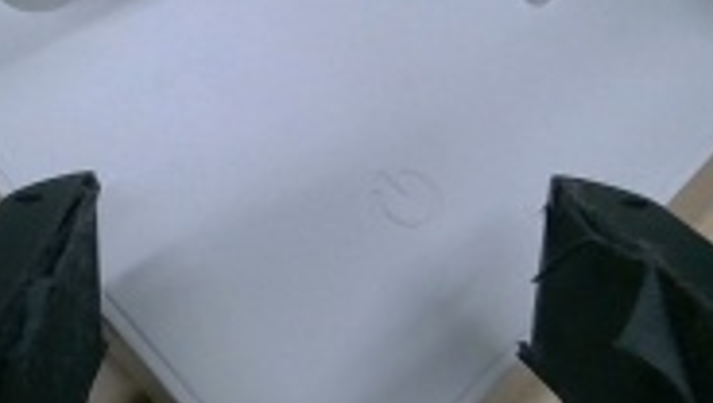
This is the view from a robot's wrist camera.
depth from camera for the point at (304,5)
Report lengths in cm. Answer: 13.9 cm
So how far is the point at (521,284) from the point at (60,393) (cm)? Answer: 6.8 cm
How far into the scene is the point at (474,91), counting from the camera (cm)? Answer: 13.8 cm
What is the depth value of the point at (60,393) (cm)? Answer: 7.7 cm
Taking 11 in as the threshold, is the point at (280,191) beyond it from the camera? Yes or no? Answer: no
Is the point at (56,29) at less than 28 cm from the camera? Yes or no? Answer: yes
